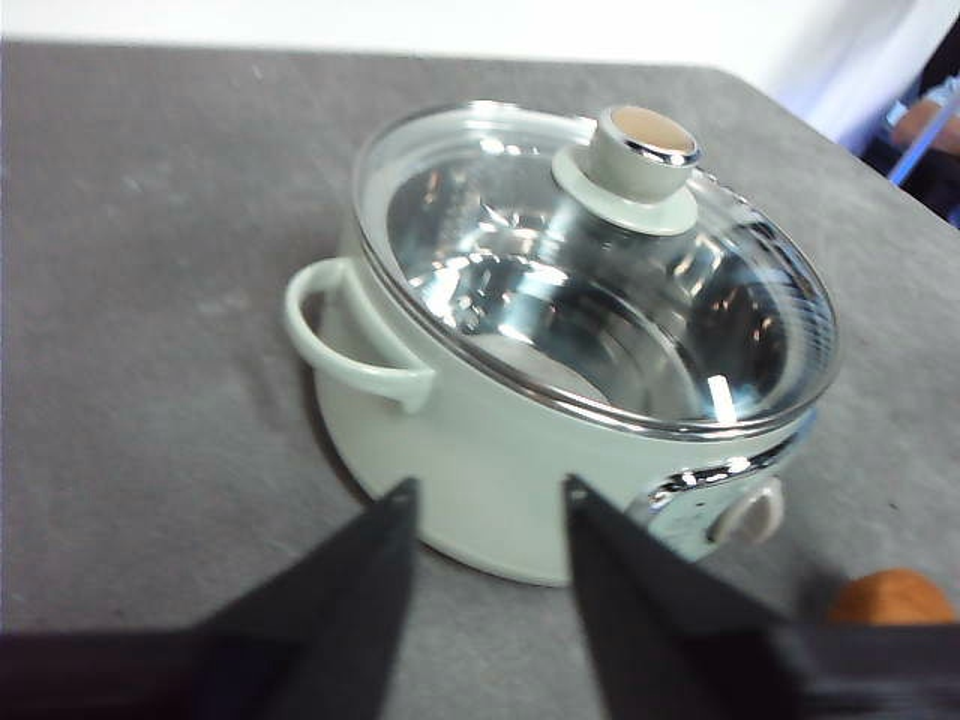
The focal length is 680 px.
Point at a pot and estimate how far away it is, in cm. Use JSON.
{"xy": [555, 303], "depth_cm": 45.4}
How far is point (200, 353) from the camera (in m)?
0.39
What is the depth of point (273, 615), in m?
0.08
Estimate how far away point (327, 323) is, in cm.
31.7
